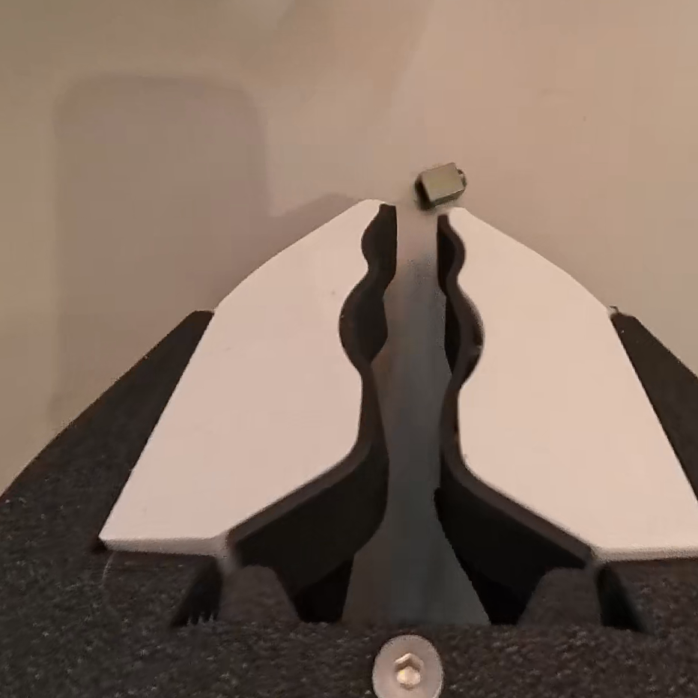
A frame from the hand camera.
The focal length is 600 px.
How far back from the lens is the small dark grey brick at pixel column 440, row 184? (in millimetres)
Roughly 148 millimetres.
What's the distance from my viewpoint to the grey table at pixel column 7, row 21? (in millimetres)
The depth is 150 millimetres.
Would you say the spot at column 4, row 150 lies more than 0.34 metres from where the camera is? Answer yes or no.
No.
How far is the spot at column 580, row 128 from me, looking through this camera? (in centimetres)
I'd say 15.5 centimetres.
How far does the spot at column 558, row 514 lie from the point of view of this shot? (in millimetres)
67 millimetres.
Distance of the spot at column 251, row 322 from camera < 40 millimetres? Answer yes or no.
No.
